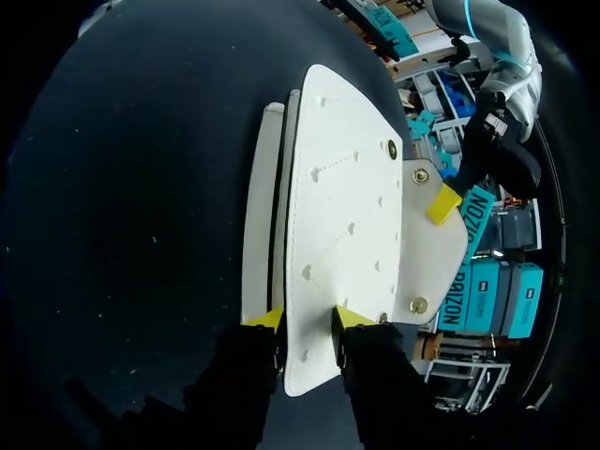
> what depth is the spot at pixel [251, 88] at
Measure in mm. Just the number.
135
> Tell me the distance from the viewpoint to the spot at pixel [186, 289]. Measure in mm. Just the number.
100
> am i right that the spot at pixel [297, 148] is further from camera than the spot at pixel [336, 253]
nope
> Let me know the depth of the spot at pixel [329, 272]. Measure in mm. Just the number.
108
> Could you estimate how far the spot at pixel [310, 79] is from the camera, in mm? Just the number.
90
